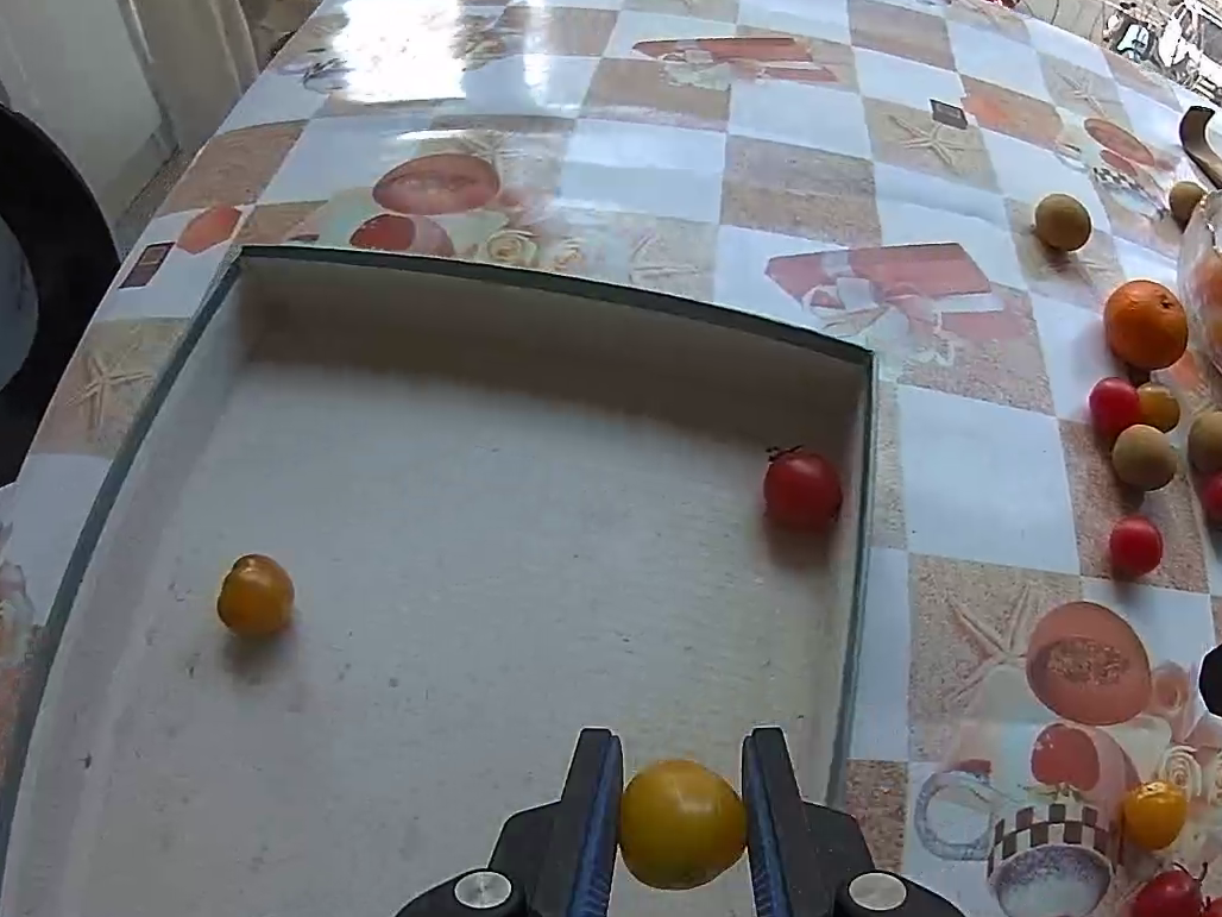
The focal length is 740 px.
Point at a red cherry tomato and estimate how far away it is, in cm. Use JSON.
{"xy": [804, 487], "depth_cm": 20.1}
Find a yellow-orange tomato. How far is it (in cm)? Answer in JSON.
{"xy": [256, 594], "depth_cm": 16.7}
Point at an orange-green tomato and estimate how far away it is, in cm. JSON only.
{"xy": [685, 826], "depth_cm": 11.0}
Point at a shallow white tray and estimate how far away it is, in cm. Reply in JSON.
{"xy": [499, 482], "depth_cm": 20.8}
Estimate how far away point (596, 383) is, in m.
0.224
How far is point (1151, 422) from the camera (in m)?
0.238
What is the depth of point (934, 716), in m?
0.199
